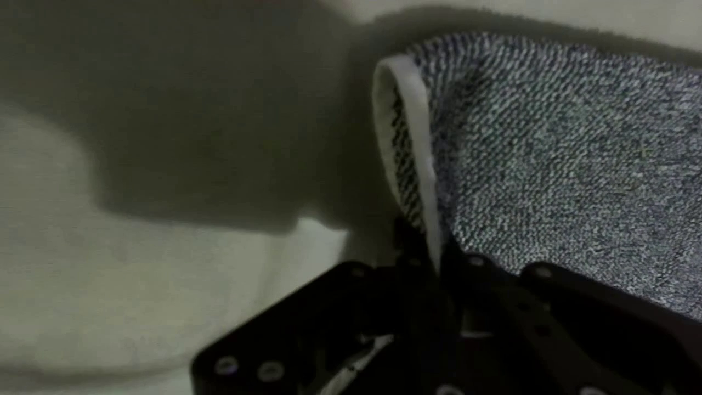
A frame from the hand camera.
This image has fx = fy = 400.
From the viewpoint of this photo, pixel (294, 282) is 0.162 m away.
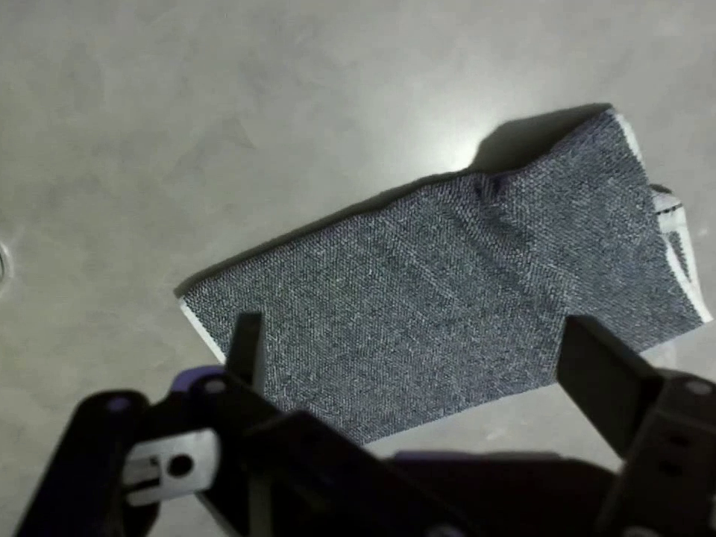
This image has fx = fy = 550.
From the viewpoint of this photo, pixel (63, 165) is 0.422 m away.
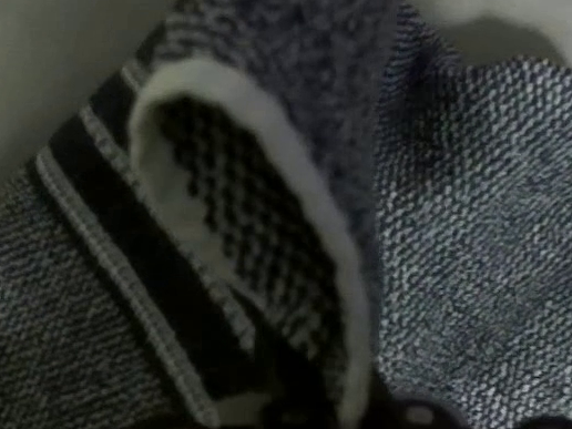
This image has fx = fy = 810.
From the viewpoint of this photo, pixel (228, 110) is 0.119 m away.
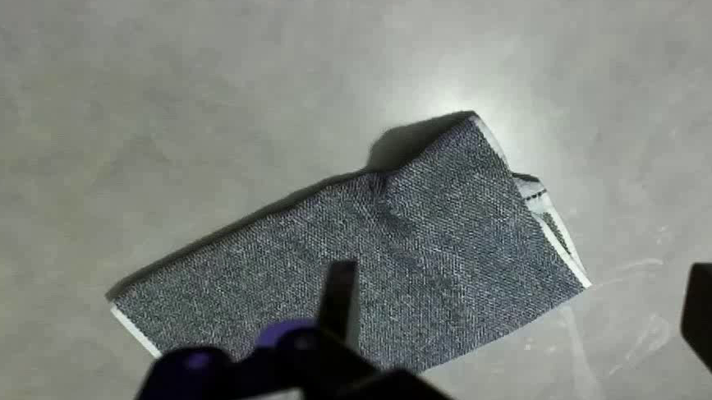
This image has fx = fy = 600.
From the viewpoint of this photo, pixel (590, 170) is 0.582 m away.
